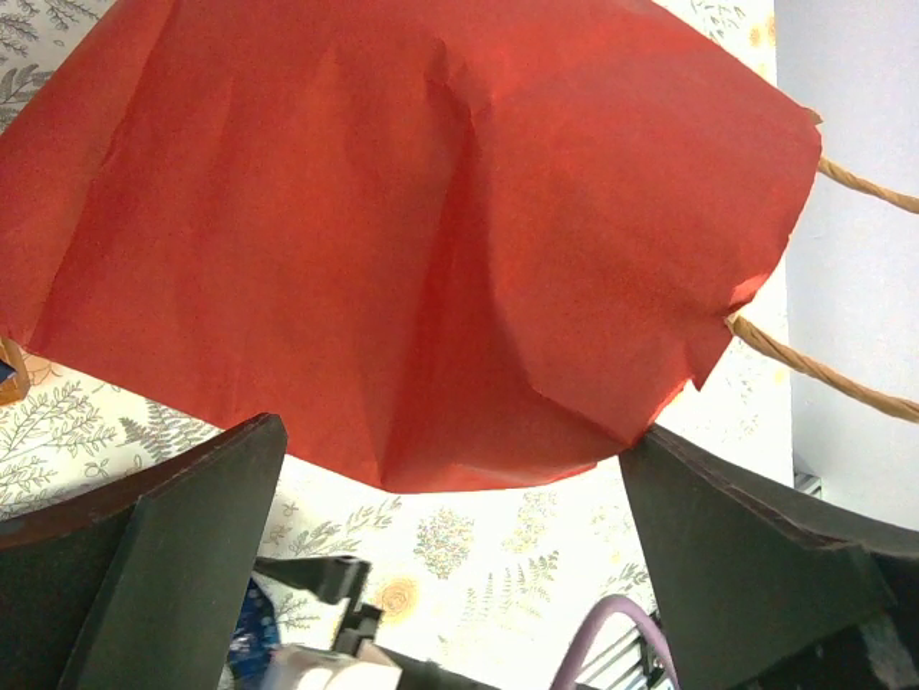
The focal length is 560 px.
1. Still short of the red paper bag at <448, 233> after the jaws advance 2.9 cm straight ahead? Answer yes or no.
Yes.
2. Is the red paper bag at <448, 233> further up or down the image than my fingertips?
Up.
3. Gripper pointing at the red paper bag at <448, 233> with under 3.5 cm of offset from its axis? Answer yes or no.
Yes.
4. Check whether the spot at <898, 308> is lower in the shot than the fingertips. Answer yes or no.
No.
